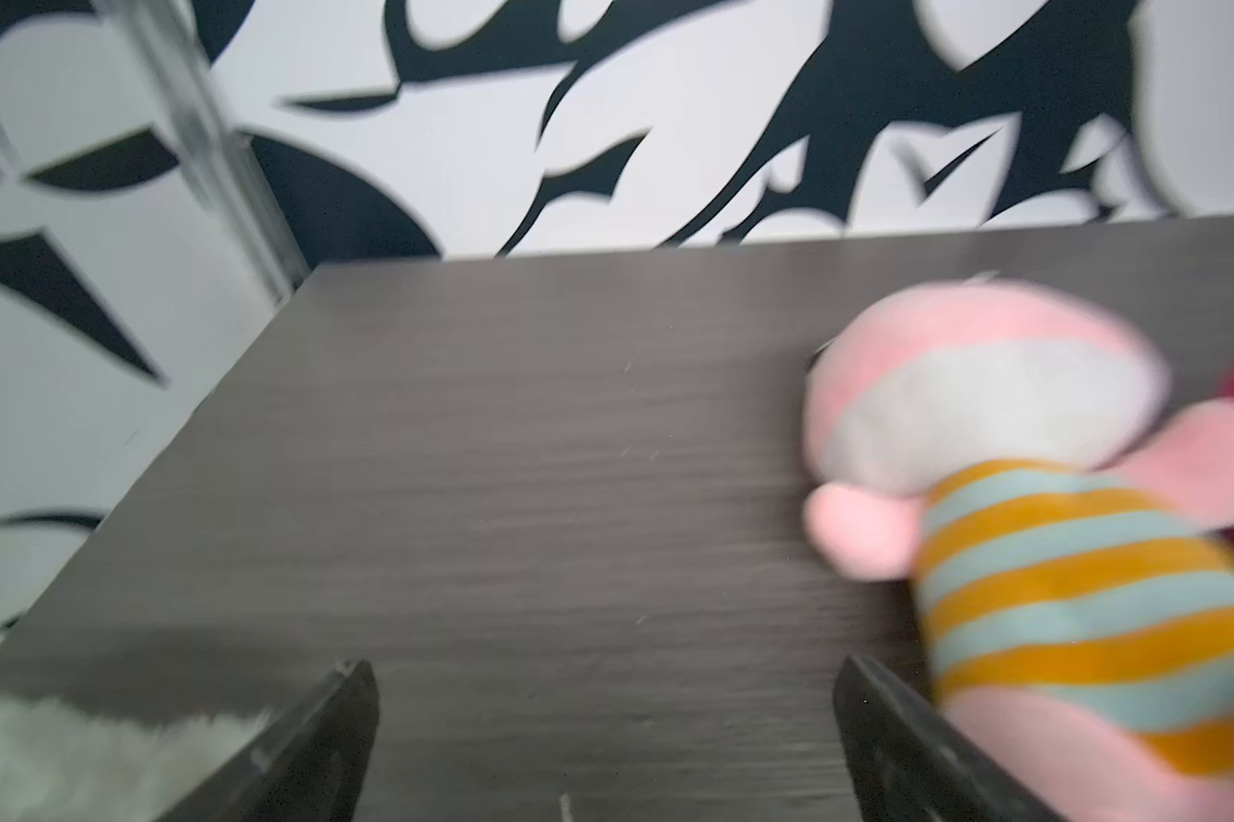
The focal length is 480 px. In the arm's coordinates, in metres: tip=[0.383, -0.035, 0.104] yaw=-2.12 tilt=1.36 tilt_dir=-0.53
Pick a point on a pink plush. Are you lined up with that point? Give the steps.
Pink plush: pixel (985, 394)
Where the gripper would land, going straight down: (612, 811)
Offset right in the image ≈ 0.122 m
Offset up in the image ≈ 0.080 m
Image right, in the arm's axes = (cos(yaw), sin(yaw)) = (cos(-2.12), sin(-2.12)) = (-0.522, -0.853)
Image up, in the arm's axes = (-sin(yaw), cos(yaw)) = (0.853, -0.522)
Move = offset right × image right + offset up × image up = 0.122 × (-0.522, -0.853) + 0.080 × (0.853, -0.522) = (0.005, -0.146) m
Target = tip + move = (0.383, -0.035) + (0.005, -0.146) = (0.388, -0.181) m
Length of the move = √(0.005² + (-0.146)²) = 0.146 m
Lined up (within 0.02 m)? 0.146 ≥ 0.02, so no
